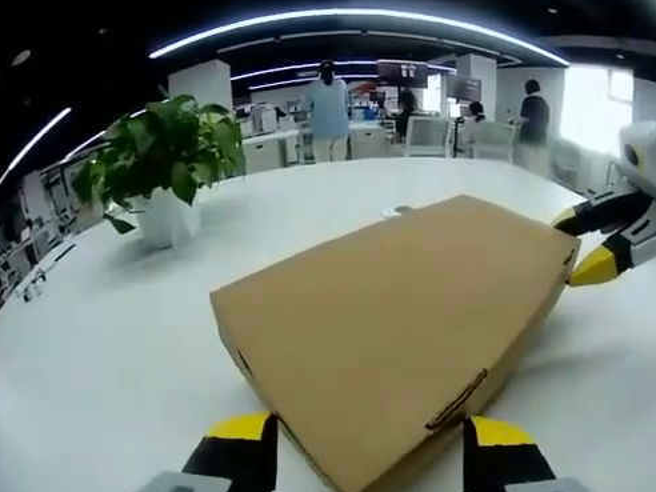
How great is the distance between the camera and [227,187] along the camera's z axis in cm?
90.3

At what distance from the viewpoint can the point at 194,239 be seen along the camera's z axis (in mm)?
532

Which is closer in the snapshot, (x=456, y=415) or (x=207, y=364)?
(x=456, y=415)

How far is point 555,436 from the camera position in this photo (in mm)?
118

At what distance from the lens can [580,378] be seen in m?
0.153

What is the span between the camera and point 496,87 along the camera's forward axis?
15.025 ft

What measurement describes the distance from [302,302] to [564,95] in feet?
18.633

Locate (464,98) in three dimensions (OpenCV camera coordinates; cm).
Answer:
(163.3, -198.9, 295.3)

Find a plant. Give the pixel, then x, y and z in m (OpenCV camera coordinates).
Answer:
[162,162], at (-0.292, -0.155, 0.414)

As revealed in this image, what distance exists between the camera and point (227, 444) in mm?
77

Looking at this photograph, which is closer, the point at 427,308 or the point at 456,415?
the point at 456,415

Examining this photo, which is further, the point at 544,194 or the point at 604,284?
the point at 544,194

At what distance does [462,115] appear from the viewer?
303.9 centimetres

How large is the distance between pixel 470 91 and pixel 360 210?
3523 millimetres

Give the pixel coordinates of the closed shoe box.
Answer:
[392,328]

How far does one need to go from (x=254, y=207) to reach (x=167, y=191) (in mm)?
228

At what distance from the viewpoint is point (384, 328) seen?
12.7 centimetres

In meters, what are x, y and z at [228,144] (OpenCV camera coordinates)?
(-0.200, -0.203, 0.508)

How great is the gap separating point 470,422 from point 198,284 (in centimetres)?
37.9

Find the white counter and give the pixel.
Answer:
(92, 342)
